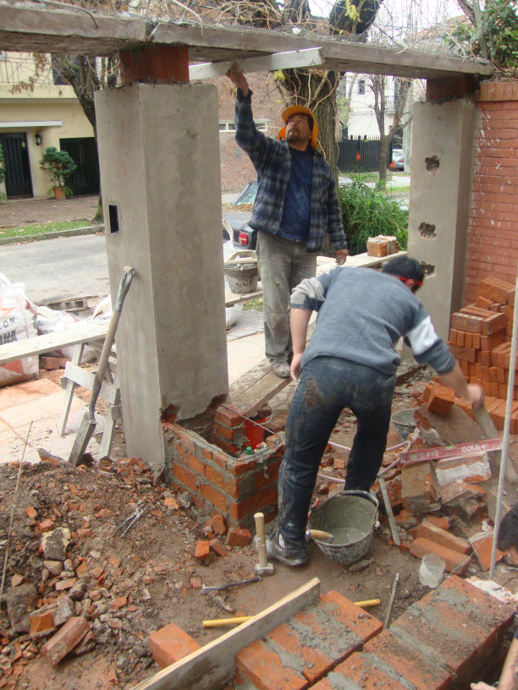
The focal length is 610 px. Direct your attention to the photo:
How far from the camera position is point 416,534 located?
3.83m

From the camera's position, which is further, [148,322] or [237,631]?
[148,322]

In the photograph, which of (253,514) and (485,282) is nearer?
(253,514)

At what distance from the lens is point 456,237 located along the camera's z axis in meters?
5.84

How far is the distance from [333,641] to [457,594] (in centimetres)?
67

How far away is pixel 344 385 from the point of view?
3178mm

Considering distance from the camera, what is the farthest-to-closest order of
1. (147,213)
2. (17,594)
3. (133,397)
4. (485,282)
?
(485,282)
(133,397)
(147,213)
(17,594)

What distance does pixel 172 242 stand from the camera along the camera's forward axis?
384cm

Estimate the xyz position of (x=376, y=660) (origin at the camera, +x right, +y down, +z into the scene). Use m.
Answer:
(0.47, 1.28, 2.48)

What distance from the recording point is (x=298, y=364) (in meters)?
3.63

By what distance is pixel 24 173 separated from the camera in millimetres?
25641

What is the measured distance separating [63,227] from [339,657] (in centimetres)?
1778

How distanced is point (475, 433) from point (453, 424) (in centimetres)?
19

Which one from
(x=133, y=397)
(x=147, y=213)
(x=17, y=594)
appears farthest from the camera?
(x=133, y=397)

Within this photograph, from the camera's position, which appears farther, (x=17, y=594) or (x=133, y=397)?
(x=133, y=397)

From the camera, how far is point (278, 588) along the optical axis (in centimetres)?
342

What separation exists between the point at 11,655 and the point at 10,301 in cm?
483

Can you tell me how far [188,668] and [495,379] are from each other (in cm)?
366

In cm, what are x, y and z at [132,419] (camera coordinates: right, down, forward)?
(-91, 54, 443)

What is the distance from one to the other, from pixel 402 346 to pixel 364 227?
606 cm

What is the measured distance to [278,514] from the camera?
3.87 meters

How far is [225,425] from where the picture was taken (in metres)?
4.33

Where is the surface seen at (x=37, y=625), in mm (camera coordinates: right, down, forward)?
(-1057, 1340, 2932)
